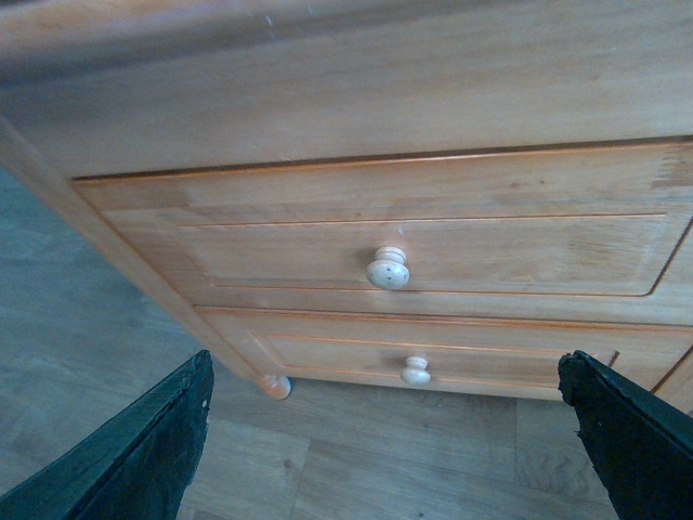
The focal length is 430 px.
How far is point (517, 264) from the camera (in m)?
0.238
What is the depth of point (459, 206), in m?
0.209
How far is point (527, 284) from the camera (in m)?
0.251
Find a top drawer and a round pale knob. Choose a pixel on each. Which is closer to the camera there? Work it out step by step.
Top drawer: at (545, 228), depth ≈ 21.0 cm
Round pale knob: at (415, 374), depth ≈ 35.1 cm
Depths: 21.0 < 35.1
Answer: top drawer
